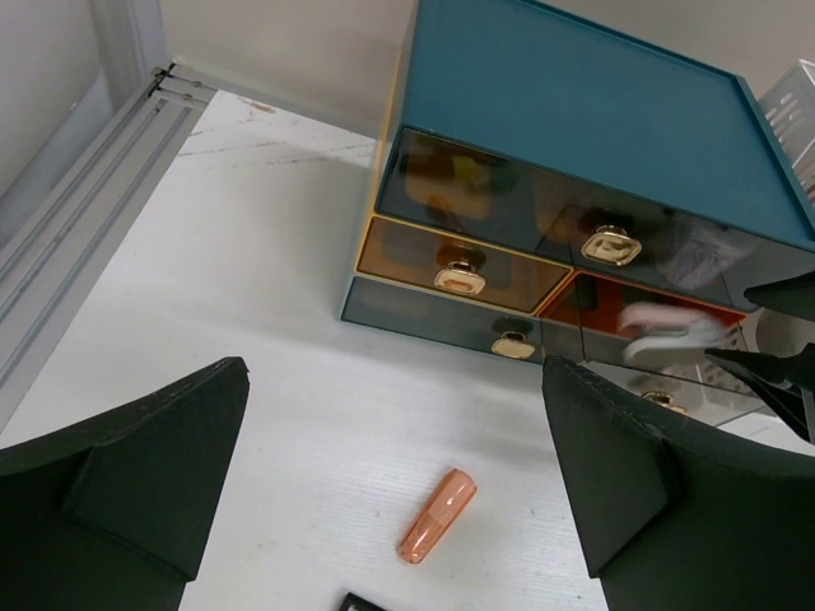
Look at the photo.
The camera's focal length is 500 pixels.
Between the gold handle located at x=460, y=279 and the orange cap located at x=456, y=489, the one farther from the gripper's fingertips is the orange cap.
In the photo, the small gold drawer knob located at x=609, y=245 appears, relative to the gold handle, more to the right.
The answer for where the orange cap located at x=456, y=489 is vertically in the image relative to the small gold drawer knob is down.
